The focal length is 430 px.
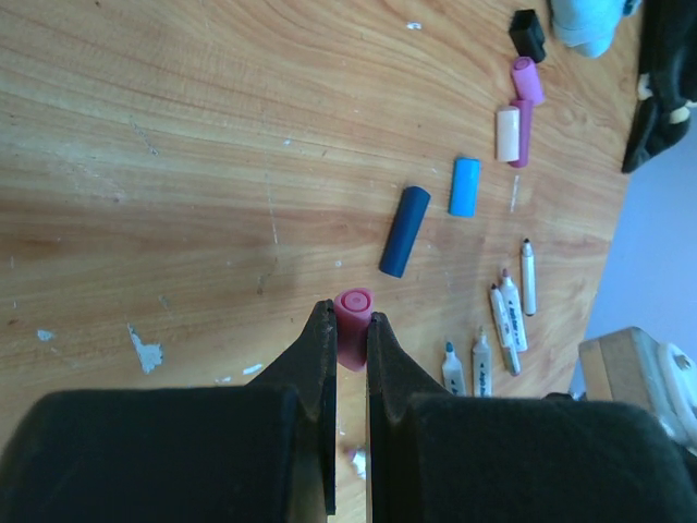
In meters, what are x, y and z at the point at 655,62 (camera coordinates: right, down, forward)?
(0.305, -0.206, 0.428)

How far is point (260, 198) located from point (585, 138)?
0.348m

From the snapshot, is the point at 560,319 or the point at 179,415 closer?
the point at 179,415

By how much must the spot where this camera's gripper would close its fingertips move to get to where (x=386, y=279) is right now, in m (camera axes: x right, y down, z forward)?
(0.016, -0.012, 0.058)

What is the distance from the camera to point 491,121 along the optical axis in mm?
244

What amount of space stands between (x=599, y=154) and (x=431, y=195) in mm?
307

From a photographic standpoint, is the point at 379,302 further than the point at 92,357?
Yes

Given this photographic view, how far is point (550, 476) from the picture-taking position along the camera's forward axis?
3.0 centimetres

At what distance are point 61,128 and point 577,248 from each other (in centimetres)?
47.9

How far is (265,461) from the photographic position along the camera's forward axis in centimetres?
3.5

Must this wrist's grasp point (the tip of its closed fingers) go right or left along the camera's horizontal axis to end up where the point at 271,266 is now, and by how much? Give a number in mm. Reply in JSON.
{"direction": "left", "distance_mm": 29}

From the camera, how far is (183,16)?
4.31 inches

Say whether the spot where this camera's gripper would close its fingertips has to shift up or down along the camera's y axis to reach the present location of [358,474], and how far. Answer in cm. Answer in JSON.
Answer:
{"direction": "down", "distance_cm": 9.9}

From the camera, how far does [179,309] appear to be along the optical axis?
0.430ft

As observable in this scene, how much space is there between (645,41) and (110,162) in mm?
526

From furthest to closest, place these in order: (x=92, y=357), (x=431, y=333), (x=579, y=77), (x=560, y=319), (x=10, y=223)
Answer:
(x=560, y=319) > (x=579, y=77) > (x=431, y=333) > (x=92, y=357) > (x=10, y=223)

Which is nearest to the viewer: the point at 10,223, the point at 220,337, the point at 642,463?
the point at 642,463

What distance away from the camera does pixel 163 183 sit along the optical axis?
117 millimetres

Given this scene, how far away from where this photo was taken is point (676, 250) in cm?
58.2

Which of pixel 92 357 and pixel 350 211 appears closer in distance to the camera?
pixel 92 357

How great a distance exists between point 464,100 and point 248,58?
12.9 cm

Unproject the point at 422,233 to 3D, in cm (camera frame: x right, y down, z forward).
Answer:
(3.4, -1.6, 22.1)

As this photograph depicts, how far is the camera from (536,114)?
0.948ft

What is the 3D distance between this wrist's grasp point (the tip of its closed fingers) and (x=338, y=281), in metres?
0.035

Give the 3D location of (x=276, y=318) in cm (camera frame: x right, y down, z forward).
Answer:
(-3.0, 2.0, 16.2)

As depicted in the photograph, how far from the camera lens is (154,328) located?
12.6 centimetres

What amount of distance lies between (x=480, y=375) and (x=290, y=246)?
0.221m
